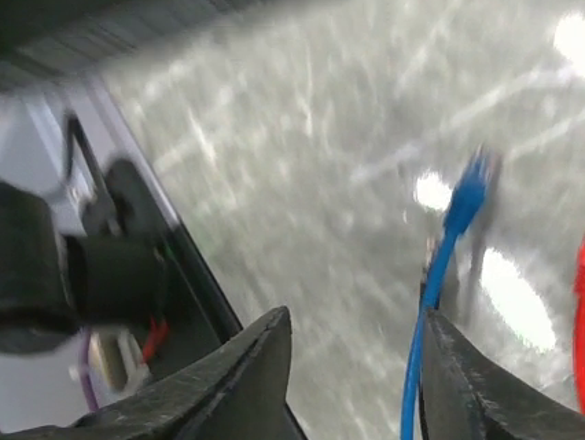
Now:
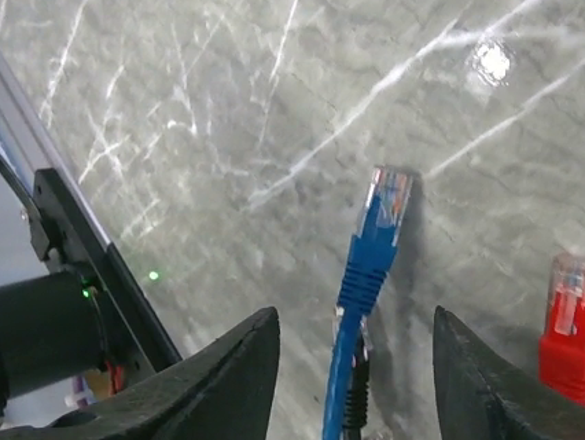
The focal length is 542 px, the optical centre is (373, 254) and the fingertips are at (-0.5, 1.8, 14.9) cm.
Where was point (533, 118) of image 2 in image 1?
[581, 127]
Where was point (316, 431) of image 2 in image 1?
[374, 354]
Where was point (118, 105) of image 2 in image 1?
[229, 109]
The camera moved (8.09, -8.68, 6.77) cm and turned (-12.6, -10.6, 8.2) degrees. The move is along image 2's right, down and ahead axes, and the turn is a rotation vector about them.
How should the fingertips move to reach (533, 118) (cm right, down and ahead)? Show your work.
Same point in image 1: (581, 127)
Lens distortion: small
Without the rotation = (581, 127) rotated by (12.6, 10.6, -8.2) degrees = (699, -71)
Disparity in y = -71 - 118 = -189 px
Pixels from centre = -71 - 254 = -325 px
Depth = (focal length × move down - pixels from centre × move ahead) / disparity = (542 × (-8.68) - (-325) × 6.77) / (-189) = (-4704.56 - (-2200.25)) / (-189) = -2504.31 / (-189) = 13.3 cm
Right of the camera = (x - centre x) × depth / focal length = (533 - 373) × 13.3 / 542 = 3.9 cm
Down from the camera = (y - centre y) × depth / focal length = (118 - 254) × 13.3 / 542 = -3.3 cm
Offset = (right, down, depth) - fingertips = (3.9, -3.3, 13.3) - (-0.5, 1.8, 14.9) = (4.4, -5.1, -1.6) cm
Would the fingertips close on that exact spot? no
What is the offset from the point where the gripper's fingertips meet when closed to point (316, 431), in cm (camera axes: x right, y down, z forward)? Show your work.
Same point in image 1: (374, 354)
Lens distortion: small
Without the rotation = (374, 354) rotated by (12.6, 10.6, -8.2) degrees = (481, 226)
Disparity in y = 226 - 431 = -205 px
Pixels from centre = 226 - 254 = -28 px
Depth = (focal length × move down - pixels from centre × move ahead) / disparity = (542 × (-8.68) - (-28) × 6.77) / (-205) = (-4704.56 - (-189.56)) / (-205) = -4515 / (-205) = 22.0 cm
Right of the camera = (x - centre x) × depth / focal length = (316 - 373) × 22.0 / 542 = -2.3 cm
Down from the camera = (y - centre y) × depth / focal length = (431 - 254) × 22.0 / 542 = 7.2 cm
Offset = (right, down, depth) - fingertips = (-2.3, 7.2, 22.0) - (-0.5, 1.8, 14.9) = (-1.8, 5.4, 7.1) cm
Would the fingertips close on that exact spot? no
